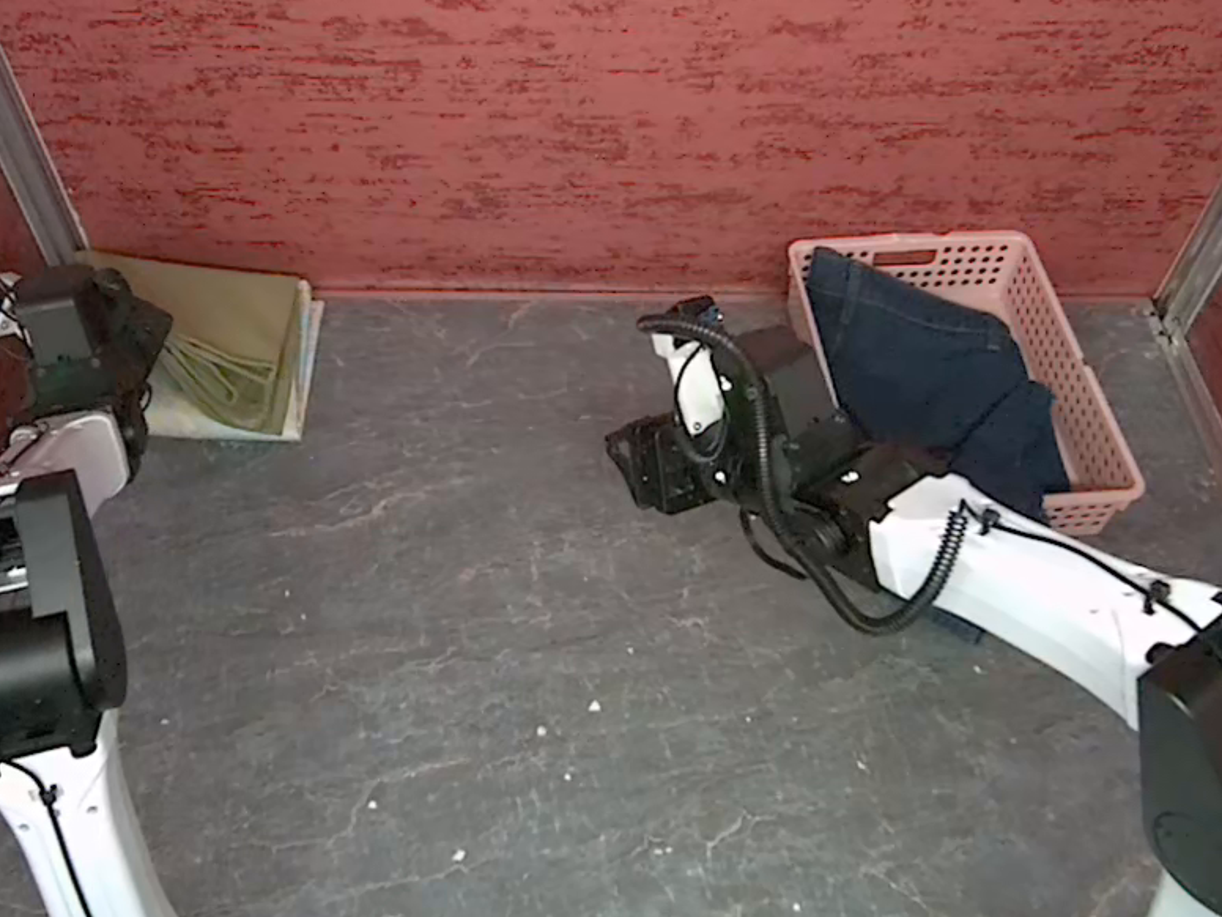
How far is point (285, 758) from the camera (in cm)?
91.3
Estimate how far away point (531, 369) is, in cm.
118.2
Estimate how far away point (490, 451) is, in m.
1.12
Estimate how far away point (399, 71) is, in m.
1.05
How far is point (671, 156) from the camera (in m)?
1.13
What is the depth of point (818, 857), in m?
0.87
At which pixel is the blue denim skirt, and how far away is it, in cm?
(895, 339), 117.4 cm
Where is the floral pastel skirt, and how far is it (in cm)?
(315, 311), 121.8 cm
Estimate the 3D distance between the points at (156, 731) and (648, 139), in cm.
68.9
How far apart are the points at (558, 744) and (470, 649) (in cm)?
11.4
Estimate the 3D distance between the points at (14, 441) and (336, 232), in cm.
52.1
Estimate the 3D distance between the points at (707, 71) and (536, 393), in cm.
35.3
